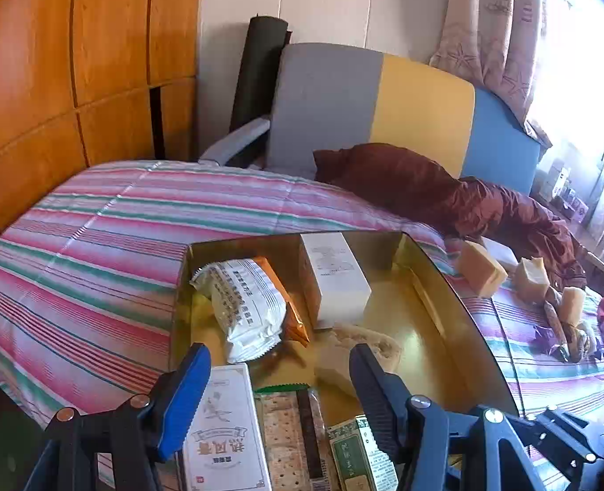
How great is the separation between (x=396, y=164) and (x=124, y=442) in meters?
0.523

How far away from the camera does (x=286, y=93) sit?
917 millimetres

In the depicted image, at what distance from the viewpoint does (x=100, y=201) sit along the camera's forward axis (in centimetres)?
42.0

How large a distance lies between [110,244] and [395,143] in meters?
0.928

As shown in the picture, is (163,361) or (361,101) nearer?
(163,361)

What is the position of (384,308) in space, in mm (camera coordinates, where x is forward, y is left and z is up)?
(299, -96, -71)

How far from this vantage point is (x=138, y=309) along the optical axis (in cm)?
25.6

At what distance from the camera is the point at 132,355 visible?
8.34 inches

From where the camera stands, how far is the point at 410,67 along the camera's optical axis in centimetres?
79.1

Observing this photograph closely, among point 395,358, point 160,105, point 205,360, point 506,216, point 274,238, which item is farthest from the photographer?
point 160,105

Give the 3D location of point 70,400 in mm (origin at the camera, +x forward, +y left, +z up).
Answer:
(154, 218, -141)

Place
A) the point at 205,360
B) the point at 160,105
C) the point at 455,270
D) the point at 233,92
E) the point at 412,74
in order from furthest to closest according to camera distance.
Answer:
the point at 233,92
the point at 160,105
the point at 412,74
the point at 455,270
the point at 205,360

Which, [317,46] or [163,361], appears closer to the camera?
[163,361]

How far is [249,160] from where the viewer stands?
3.640ft

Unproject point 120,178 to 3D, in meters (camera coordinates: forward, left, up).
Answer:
(0.492, 0.393, 0.159)

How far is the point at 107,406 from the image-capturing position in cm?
16.4

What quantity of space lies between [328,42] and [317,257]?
44.53 inches

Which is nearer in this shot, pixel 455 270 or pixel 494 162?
pixel 455 270

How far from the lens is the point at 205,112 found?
1263 millimetres

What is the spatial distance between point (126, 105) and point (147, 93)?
13.1 cm

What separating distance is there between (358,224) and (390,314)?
0.175 m

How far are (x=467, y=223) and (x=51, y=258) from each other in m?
0.702

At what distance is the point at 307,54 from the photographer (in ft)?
2.788
